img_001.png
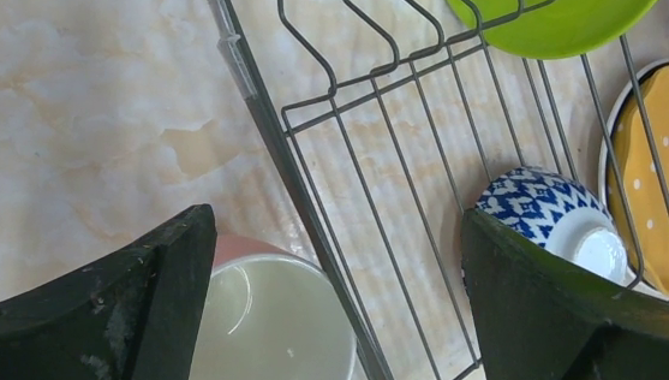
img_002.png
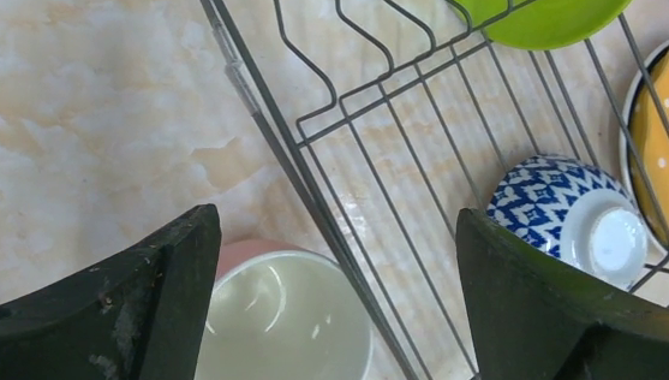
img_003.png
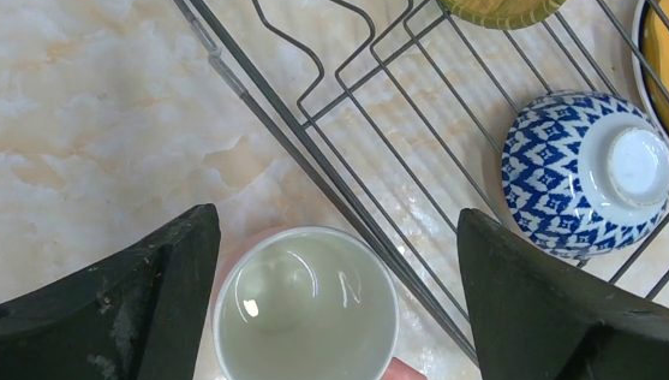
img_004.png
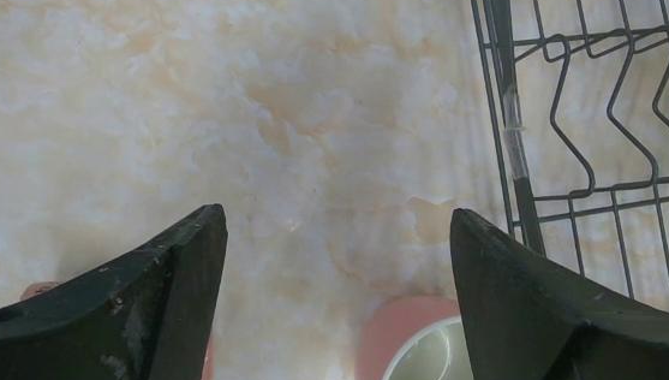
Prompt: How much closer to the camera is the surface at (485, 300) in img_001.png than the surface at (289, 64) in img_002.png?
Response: 20.0 centimetres

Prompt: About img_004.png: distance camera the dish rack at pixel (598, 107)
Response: about 34.3 centimetres

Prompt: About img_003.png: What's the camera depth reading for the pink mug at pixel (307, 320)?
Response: about 31.6 centimetres

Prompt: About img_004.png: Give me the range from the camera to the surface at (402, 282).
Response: about 32.3 centimetres

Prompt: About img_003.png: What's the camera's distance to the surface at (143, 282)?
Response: about 9.5 centimetres

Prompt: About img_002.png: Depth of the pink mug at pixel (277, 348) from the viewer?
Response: about 28.8 centimetres

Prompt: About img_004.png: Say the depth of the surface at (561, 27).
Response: about 34.2 centimetres

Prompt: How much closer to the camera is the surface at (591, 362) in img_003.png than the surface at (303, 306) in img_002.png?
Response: 20.8 centimetres

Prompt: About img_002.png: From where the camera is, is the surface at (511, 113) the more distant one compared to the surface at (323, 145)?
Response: yep

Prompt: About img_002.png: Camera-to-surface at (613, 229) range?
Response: about 31.7 centimetres

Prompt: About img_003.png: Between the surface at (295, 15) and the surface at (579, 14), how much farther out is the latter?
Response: about 6.1 centimetres

